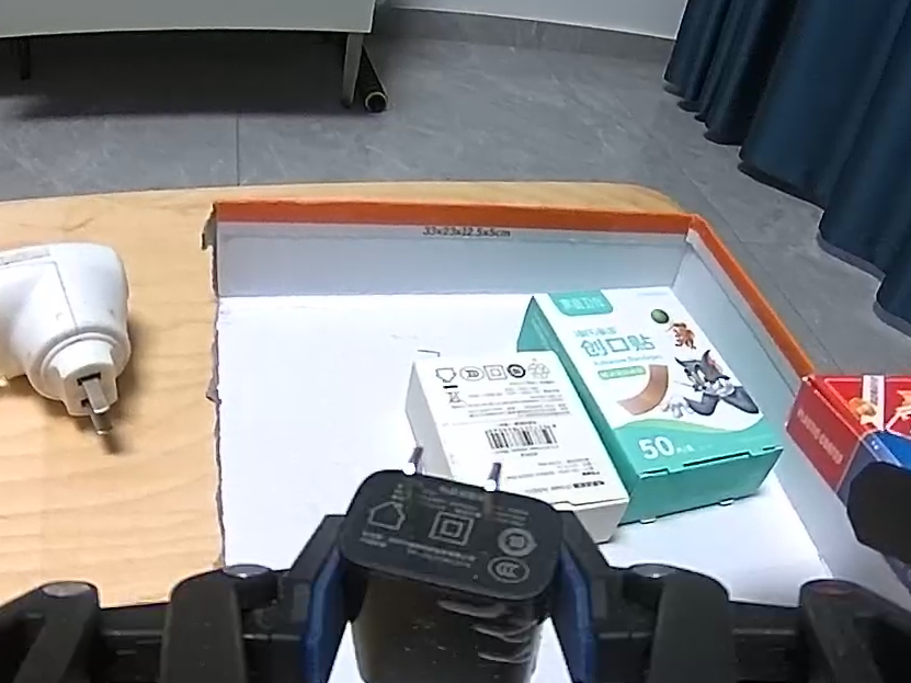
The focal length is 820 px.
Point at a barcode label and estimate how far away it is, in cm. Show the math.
Position in the image: (509, 437)
Endpoints: (487, 439), (555, 434)
Apparent span = √((555 − 487)² + (439 − 434)²) = 68 px
Real span ≈ 2.4 cm
Distance = focal length × real span / apparent span = 820 × 2.4 / 68 = 28.9 cm
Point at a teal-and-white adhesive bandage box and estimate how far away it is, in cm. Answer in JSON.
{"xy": [685, 432], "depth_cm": 28.8}
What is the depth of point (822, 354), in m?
1.066
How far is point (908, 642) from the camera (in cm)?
7.9
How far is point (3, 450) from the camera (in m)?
0.268
